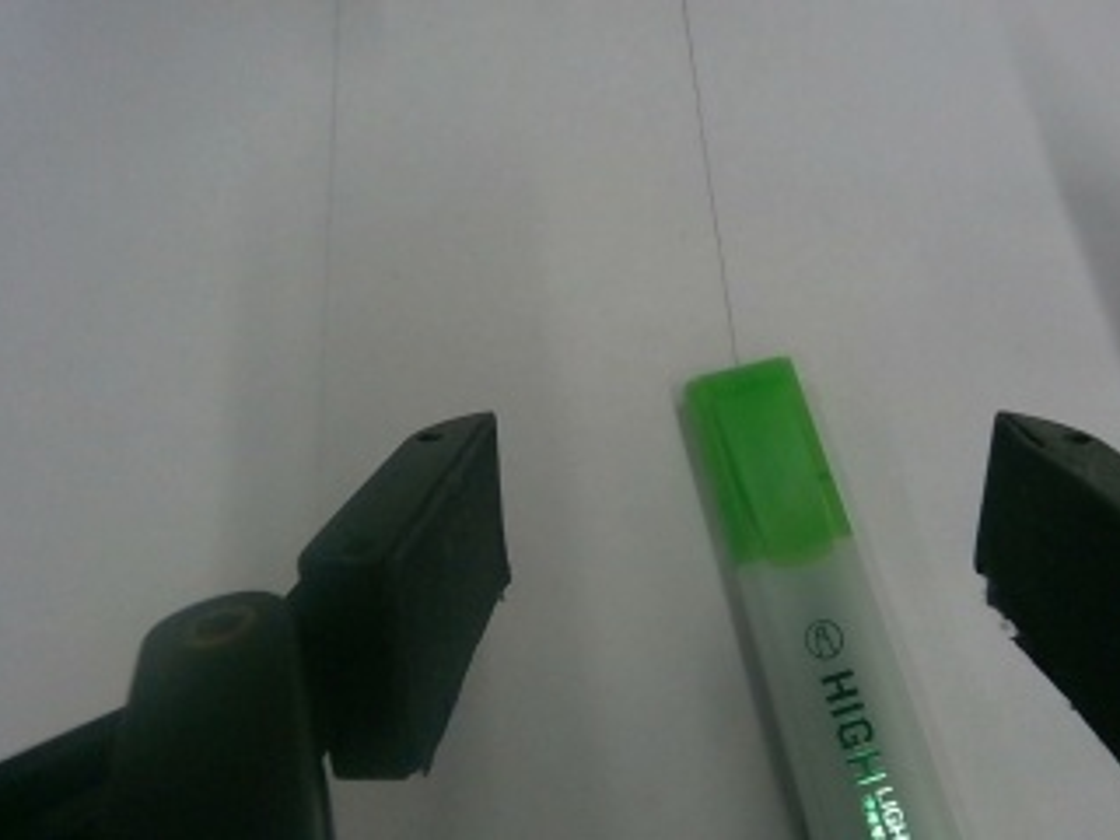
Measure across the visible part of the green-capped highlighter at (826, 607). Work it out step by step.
Physical span ≈ 2.3 cm
Opposite edges: (753, 632), (870, 593)
Span in pixels = sqrt((870 - 753)^2 + (632 - 593)^2) = 123 px
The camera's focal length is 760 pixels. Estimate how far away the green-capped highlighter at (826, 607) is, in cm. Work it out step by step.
Distance = focal length * physical span / span in pixels = 760 * 2.3 / 123 = 14.2 cm
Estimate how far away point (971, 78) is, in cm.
19.7
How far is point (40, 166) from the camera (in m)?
0.180
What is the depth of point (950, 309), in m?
0.175
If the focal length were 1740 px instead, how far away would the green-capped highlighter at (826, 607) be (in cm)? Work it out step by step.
Distance = focal length * physical span / span in pixels = 1740 * 2.3 / 123 = 32.5 cm
